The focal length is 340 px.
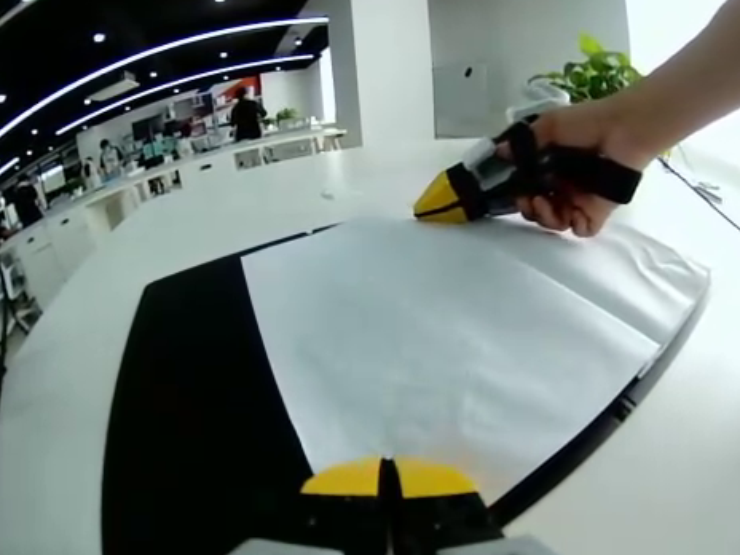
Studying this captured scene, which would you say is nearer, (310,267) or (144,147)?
(310,267)

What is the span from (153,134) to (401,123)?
4.293 m

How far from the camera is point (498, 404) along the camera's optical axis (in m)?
0.131

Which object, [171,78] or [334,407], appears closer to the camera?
[334,407]

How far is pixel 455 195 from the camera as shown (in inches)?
11.43

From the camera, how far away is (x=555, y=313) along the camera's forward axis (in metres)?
0.176

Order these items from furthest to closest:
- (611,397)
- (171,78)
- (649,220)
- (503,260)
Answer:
(171,78), (649,220), (503,260), (611,397)

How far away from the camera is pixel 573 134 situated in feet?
0.705

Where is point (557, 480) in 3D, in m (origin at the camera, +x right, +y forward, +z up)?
(0.072, 0.097, -0.078)

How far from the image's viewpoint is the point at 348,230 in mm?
334

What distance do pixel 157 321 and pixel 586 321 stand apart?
0.306 meters

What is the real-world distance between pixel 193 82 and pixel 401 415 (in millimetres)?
7026

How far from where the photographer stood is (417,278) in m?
0.233

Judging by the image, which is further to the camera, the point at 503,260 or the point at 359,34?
the point at 359,34

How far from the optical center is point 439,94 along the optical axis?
3.311 metres

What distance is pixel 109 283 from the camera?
1.061 feet

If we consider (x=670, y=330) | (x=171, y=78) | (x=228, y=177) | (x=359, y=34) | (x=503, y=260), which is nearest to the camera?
(x=670, y=330)

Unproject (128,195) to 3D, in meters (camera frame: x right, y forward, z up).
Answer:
(-2.250, 2.473, 0.816)

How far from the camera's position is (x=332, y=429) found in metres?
0.133

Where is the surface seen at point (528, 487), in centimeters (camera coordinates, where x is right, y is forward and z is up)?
(6.0, 9.8, -7.8)

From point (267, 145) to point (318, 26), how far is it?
4309 mm

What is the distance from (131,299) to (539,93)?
1.480ft

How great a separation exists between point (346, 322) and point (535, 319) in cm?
11.1
